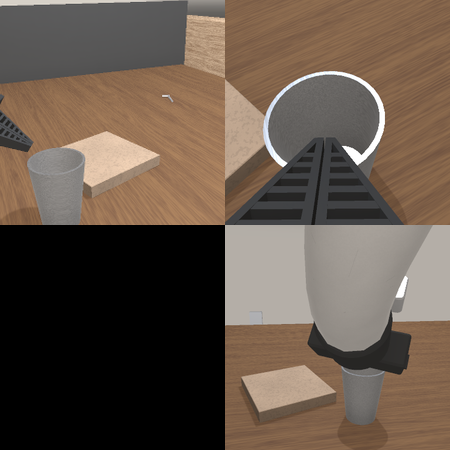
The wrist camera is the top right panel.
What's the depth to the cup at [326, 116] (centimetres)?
19.9
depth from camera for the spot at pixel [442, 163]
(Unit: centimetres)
21.6
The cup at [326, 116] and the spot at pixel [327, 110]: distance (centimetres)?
0.7
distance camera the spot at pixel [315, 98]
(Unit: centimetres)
18.1
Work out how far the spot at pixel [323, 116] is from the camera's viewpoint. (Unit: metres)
0.198
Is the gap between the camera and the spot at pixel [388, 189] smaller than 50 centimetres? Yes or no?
Yes
